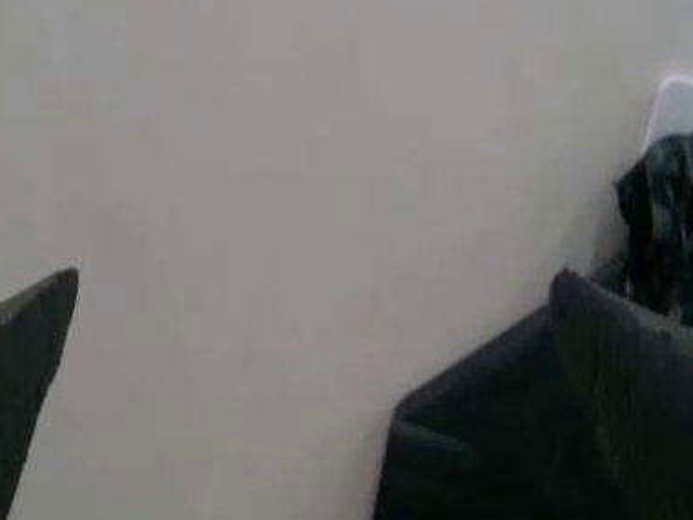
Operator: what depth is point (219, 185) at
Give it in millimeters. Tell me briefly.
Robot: From where the picture was taken, point (219, 185) is about 397mm away.
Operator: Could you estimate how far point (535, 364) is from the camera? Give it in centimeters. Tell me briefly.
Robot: From the viewpoint of this photo, point (535, 364) is 41.6cm away.
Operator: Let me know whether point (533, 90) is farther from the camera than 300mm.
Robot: yep
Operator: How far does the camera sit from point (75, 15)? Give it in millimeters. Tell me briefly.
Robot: Point (75, 15) sits 374mm from the camera.
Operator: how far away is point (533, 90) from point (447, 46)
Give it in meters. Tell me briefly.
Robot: The Euclidean distance from point (447, 46) to point (533, 90) measures 0.061m.
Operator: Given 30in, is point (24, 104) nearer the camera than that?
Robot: yep
